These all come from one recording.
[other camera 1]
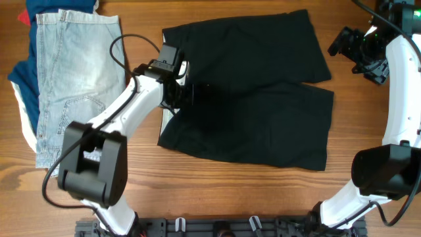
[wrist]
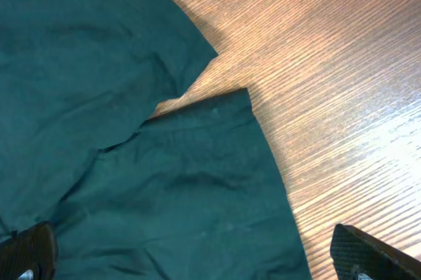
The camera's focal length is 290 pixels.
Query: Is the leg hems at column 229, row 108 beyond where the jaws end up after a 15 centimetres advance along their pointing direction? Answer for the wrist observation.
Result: Yes
